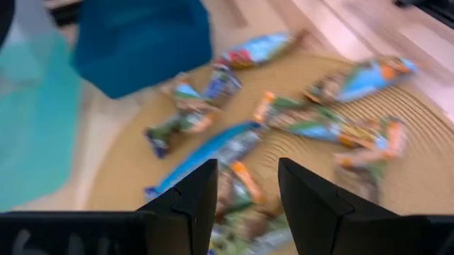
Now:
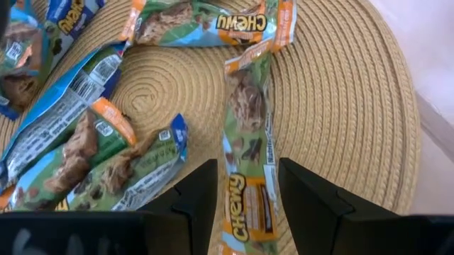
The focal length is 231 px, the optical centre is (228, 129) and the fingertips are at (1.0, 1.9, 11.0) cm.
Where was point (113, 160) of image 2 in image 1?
[247, 213]
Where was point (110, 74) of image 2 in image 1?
[246, 145]
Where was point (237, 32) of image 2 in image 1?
[354, 138]
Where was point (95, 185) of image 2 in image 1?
[230, 230]
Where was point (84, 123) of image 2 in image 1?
[226, 178]
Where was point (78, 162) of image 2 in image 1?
[218, 207]
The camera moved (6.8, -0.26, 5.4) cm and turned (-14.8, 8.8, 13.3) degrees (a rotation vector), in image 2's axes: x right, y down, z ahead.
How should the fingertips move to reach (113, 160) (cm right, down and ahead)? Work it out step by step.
In image 1: (247, 213)
Lens distortion: small
Corrected for the turn = (247, 213) rotated by (14.8, -8.8, -13.3) degrees = (223, 148)
Parallax in x = 223 − 113 = 110 px
Pixels from centre = 223 − 228 = -5 px
Depth = (focal length × move right − pixels from centre × move ahead) ÷ parallax = (231 × 6.8 − (-5) × 5.4) ÷ 110 = (1570.8 − (-27)) ÷ 110 = 1597.8 ÷ 110 = 14.5 cm
Right of the camera = (x − centre x) × depth ÷ focal length = (113 − 228) × 14.5 ÷ 231 = -7.2 cm
Down from the camera = (y − centre y) × depth ÷ focal length = (160 − 129) × 14.5 ÷ 231 = 1.9 cm
From the fingertips = (right, down, depth) − fingertips = (-7.2, 1.9, 14.5) − (1.0, 1.9, 11.0) = (-8.2, 0.0, 3.5) cm
Between the fingers? no
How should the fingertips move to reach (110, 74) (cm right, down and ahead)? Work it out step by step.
In image 1: (246, 145)
Lens distortion: small
Corrected for the turn = (246, 145) rotated by (14.8, -8.8, -13.3) degrees = (207, 85)
Parallax in x = 207 − 110 = 97 px
Pixels from centre = 207 − 228 = -21 px
Depth = (focal length × move right − pixels from centre × move ahead) ÷ parallax = (231 × 6.8 − (-21) × 5.4) ÷ 97 = (1570.8 − (-113.4)) ÷ 97 = 1684.2 ÷ 97 = 17.4 cm
Right of the camera ≈ -9.1 cm
Down from the camera ≈ -4.2 cm
From the fingertips = (right, down, depth) − fingertips = (-9.1, -4.2, 17.4) − (1.0, 1.9, 11.0) = (-10.1, -6.1, 6.4) cm
Between the fingers? no
